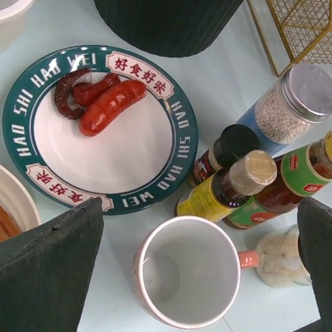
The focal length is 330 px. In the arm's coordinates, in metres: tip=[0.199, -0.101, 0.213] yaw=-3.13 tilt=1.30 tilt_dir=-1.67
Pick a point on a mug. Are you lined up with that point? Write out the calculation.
Mug: pixel (190, 274)
Where the gripper would land if lowered straight down: (147, 244)
Offset right in the image ≈ 0.056 m
Offset up in the image ≈ -0.014 m
Image right, in the arm's axes = (cos(yaw), sin(yaw)) = (cos(-3.13), sin(-3.13)) = (-1.000, -0.012)
Image up, in the arm's axes = (-sin(yaw), cos(yaw)) = (0.012, -1.000)
Move = offset right × image right + offset up × image up = 0.056 × (-1.000, -0.012) + (-0.014) × (0.012, -1.000) = (-0.056, 0.013) m
Goal = tip + move = (0.199, -0.101) + (-0.056, 0.013) = (0.143, -0.088) m
Distance to move = √((-0.056)² + 0.013²) = 0.057 m
Lined up (within 0.02 m)? 0.057 ≥ 0.02, so no
